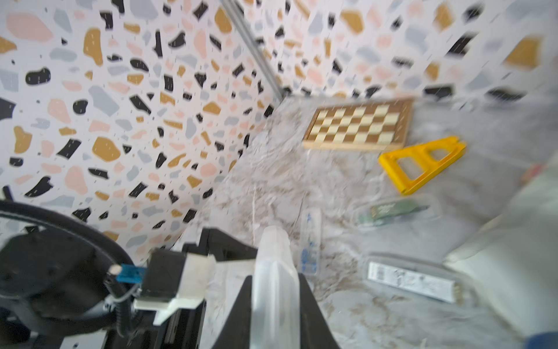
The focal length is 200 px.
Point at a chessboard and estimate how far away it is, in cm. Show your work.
Location: (370, 126)
Edges: (308, 128), (409, 124)
Apparent span = sqrt((409 - 308)^2 + (128 - 124)^2) = 101 px
Real span: about 23.7 cm
Distance from the camera = focal length * real span / apparent span = 200 * 23.7 / 101 = 46.9 cm
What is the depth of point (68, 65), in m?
0.46
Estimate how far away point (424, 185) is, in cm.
35.4
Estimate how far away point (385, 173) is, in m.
0.40
